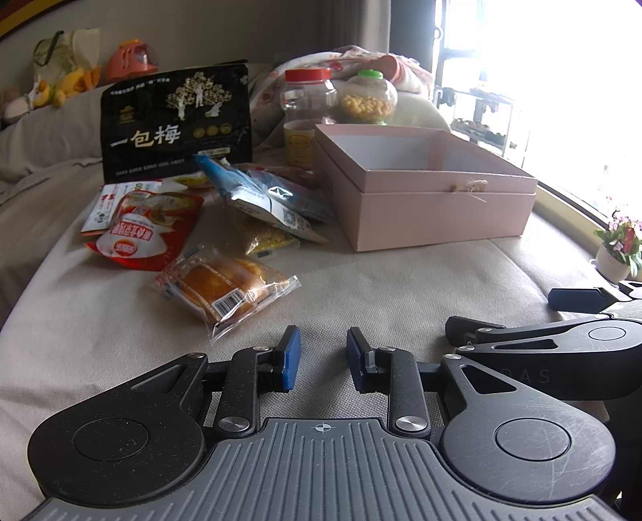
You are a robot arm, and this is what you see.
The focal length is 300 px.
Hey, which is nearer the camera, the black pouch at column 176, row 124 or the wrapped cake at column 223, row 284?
Looks like the wrapped cake.
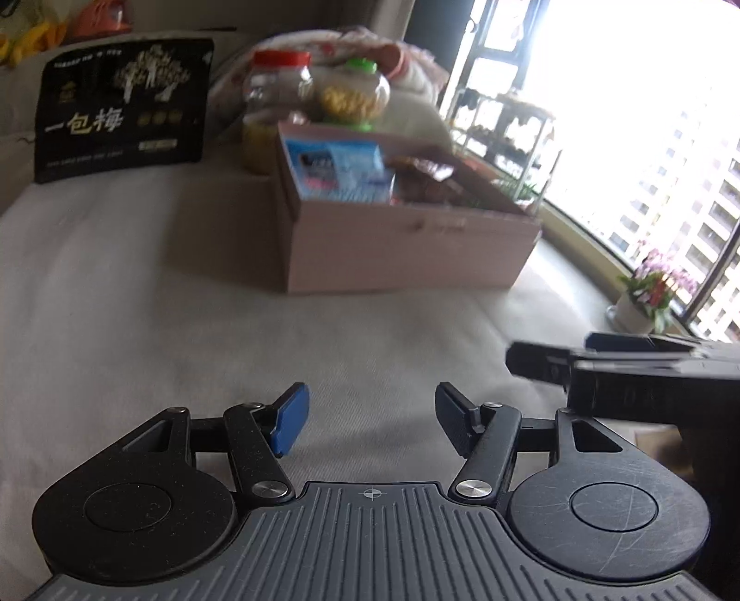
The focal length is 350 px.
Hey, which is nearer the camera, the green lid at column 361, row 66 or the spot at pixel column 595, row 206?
Looks like the green lid at column 361, row 66.
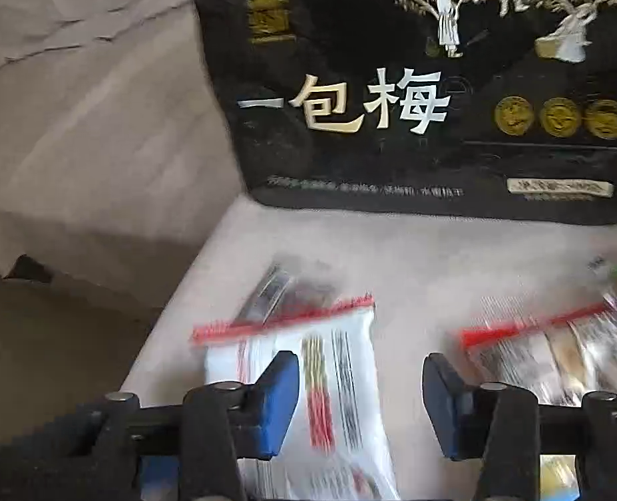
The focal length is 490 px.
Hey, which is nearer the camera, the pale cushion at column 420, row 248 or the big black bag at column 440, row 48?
Looks like the big black bag.
